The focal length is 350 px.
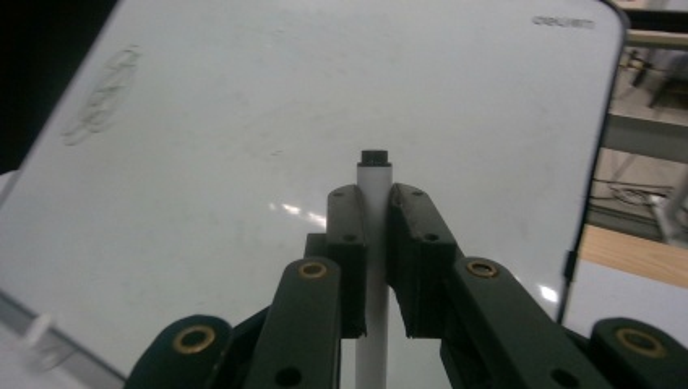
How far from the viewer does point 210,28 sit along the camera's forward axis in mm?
282

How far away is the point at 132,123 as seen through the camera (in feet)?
0.895

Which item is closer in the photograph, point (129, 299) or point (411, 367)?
point (411, 367)

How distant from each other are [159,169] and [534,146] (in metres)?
0.239

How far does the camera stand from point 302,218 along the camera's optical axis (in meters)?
0.205

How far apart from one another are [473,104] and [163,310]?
0.219 meters

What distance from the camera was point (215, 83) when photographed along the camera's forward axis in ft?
0.855

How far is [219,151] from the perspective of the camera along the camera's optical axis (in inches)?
9.39

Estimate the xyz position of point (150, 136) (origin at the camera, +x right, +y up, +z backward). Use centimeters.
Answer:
(-14.4, 4.3, -26.2)

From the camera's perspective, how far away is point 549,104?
0.611ft

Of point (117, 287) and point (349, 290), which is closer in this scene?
point (349, 290)

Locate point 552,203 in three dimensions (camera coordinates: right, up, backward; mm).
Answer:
(101, -5, -170)

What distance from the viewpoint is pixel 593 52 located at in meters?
0.189

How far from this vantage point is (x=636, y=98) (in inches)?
79.63

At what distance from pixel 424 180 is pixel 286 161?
0.281ft

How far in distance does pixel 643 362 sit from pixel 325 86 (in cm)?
21.1

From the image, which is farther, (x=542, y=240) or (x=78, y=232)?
(x=78, y=232)

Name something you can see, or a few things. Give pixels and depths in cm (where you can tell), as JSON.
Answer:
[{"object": "board", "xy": [325, 122], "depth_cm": 22.2}, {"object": "white marker", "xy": [374, 235]}, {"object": "scribble", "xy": [101, 98], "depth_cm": 29.3}]
